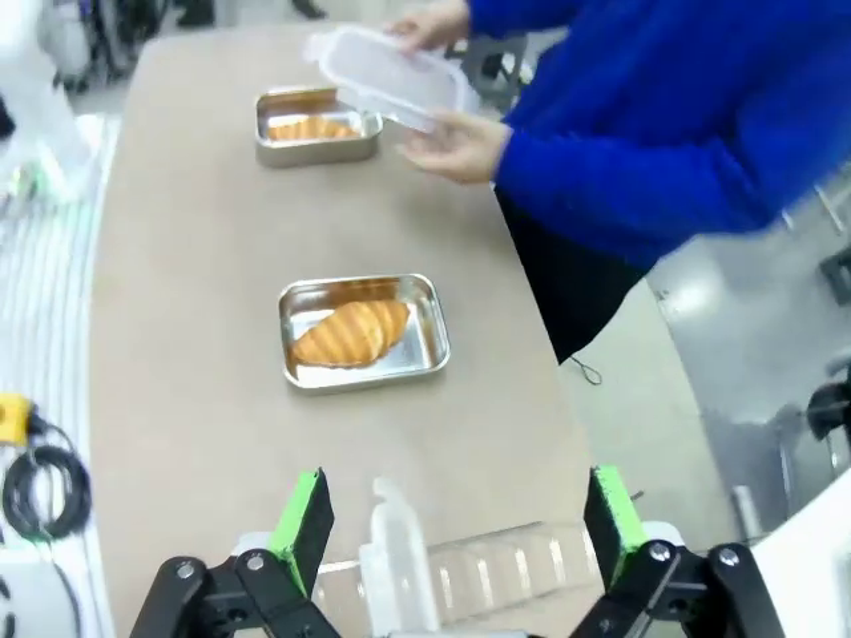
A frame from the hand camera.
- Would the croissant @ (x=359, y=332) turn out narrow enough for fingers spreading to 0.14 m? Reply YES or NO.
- YES
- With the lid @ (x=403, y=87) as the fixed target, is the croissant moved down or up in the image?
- up
